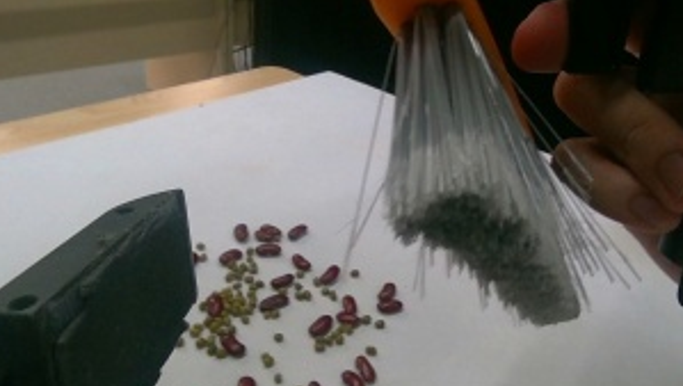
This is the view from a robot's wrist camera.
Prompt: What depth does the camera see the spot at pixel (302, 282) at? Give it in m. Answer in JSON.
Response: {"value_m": 0.302}

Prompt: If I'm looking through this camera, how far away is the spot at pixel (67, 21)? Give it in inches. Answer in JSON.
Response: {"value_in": 57.7}

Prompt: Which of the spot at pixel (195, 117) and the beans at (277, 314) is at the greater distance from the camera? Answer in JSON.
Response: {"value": "spot at pixel (195, 117)"}

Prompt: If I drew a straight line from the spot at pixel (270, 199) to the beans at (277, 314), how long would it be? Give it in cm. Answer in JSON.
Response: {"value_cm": 12.1}

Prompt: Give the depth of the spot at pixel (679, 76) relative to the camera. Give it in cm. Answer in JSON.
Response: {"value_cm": 11.4}

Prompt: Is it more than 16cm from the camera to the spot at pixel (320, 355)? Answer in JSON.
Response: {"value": true}

